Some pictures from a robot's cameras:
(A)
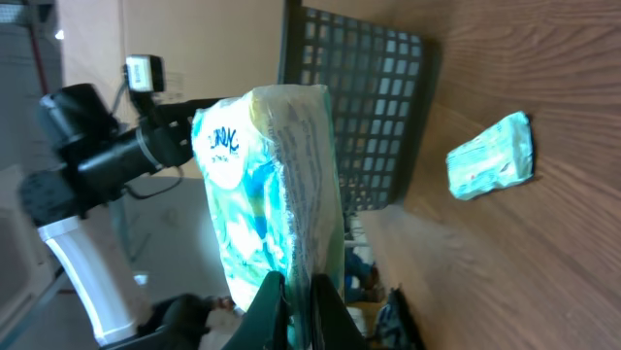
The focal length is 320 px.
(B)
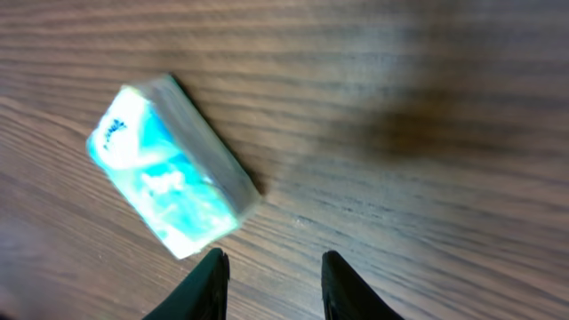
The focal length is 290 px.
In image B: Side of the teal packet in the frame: left.
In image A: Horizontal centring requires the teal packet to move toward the left.
